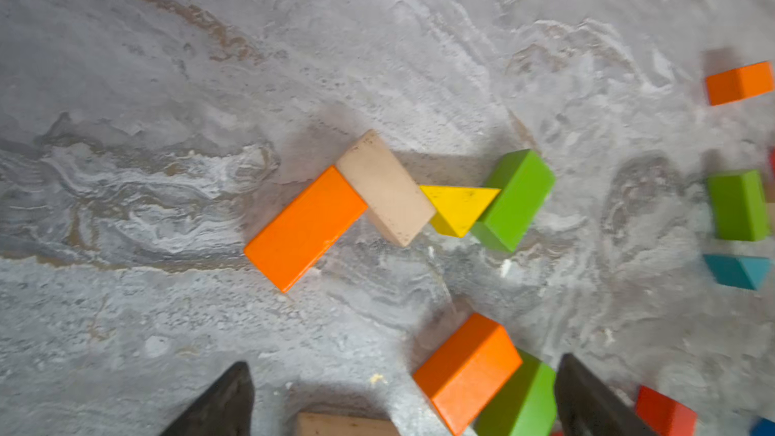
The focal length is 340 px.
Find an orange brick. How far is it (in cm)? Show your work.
Pixel: (291, 242)
Edges: (286, 208), (327, 249)
Apparent span = sqrt((327 - 286)^2 + (249 - 208)^2) = 58 px
Real span: about 2.8 cm
Depth = focal length * real span / apparent span = 340 * 2.8 / 58 = 16.4 cm
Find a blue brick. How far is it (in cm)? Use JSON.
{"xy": [738, 270], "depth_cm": 31.2}
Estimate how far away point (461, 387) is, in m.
0.198
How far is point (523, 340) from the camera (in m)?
0.249
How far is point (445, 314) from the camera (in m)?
0.229
